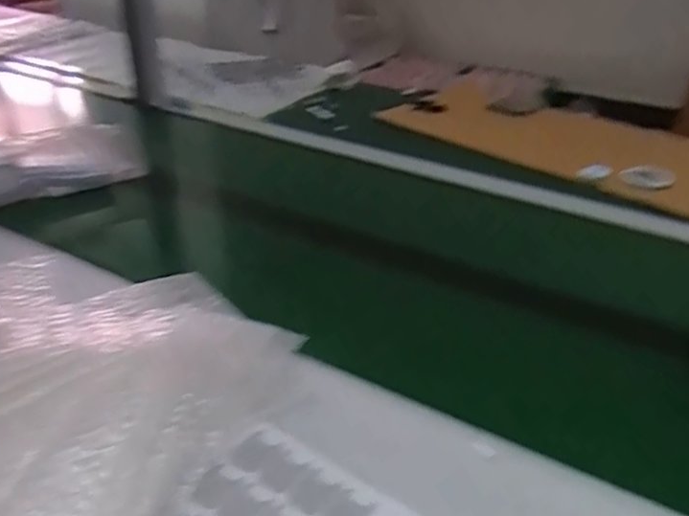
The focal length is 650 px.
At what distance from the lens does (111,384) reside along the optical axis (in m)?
0.424

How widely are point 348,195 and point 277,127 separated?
0.233 meters

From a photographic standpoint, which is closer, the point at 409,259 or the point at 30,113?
the point at 409,259

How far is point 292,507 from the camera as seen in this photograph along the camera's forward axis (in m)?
0.406

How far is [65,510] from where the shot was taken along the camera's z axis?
361mm

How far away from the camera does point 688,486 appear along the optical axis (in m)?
0.498

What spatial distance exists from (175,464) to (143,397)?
0.048m

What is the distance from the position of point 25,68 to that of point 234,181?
0.697 metres

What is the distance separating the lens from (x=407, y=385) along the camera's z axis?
2.004ft

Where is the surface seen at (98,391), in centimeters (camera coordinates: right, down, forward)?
(-16.0, 8.7, 42.1)

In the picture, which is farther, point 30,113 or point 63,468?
point 30,113

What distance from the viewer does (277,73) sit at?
4.107ft

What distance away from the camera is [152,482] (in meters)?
0.393

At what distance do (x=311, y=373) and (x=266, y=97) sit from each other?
847 mm

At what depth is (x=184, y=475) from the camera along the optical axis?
16.21 inches

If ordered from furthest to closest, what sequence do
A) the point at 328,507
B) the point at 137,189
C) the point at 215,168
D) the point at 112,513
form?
1. the point at 215,168
2. the point at 137,189
3. the point at 328,507
4. the point at 112,513

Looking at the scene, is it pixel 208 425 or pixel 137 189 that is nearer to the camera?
pixel 208 425

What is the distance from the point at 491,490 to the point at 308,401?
14.6 centimetres

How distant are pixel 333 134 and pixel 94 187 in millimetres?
375

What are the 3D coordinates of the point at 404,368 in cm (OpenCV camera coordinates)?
(5.8, 10.5, 61.6)

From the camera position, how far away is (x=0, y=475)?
14.61 inches

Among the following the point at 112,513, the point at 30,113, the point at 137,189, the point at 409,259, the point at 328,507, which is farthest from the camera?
the point at 30,113

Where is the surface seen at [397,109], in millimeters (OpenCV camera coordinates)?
(89, -250, 1083)
